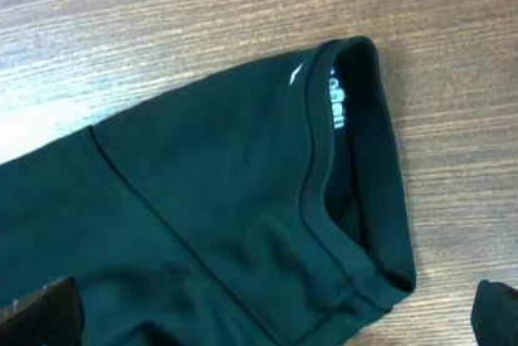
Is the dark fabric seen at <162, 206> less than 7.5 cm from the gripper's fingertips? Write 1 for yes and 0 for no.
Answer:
0
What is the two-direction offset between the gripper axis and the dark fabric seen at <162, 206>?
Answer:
6.9 cm left, 5.1 cm down
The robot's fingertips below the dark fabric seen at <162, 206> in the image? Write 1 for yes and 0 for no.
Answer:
1
